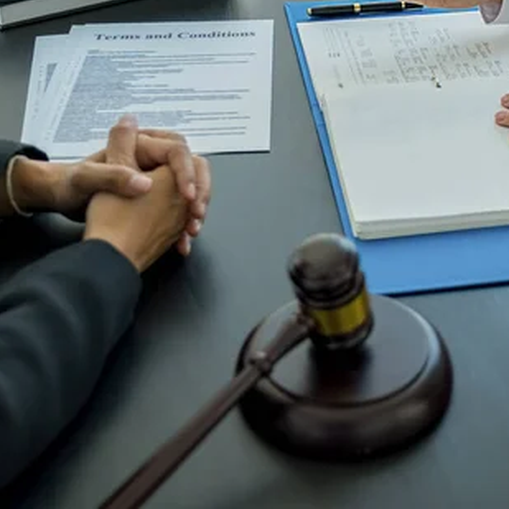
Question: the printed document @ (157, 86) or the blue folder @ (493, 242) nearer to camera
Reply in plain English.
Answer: Of the printed document @ (157, 86) and the blue folder @ (493, 242), the camera is closer to the blue folder.

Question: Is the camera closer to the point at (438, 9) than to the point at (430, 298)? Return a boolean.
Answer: false

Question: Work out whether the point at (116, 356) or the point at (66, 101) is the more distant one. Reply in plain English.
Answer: Checking the point at (116, 356) against the point at (66, 101), the farther from the camera turns out to be the point at (66, 101).

